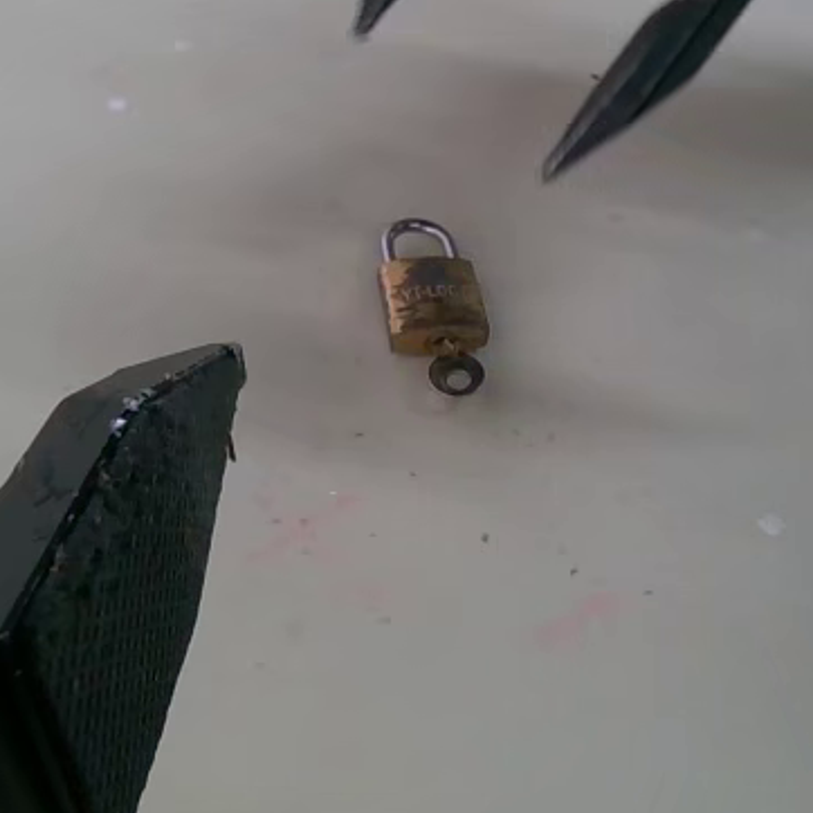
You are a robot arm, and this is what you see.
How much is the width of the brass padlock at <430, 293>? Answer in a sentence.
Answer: The brass padlock at <430, 293> has a width of 2.1 cm.
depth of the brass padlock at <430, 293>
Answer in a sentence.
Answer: The brass padlock at <430, 293> has a depth from the camera of 20.0 cm.
